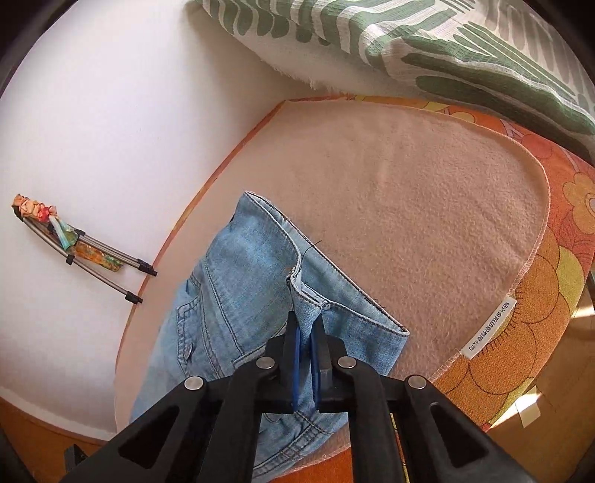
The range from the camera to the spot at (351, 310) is 0.14 meters.
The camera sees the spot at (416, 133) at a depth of 0.19 meters.
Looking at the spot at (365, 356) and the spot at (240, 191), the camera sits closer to the spot at (365, 356).
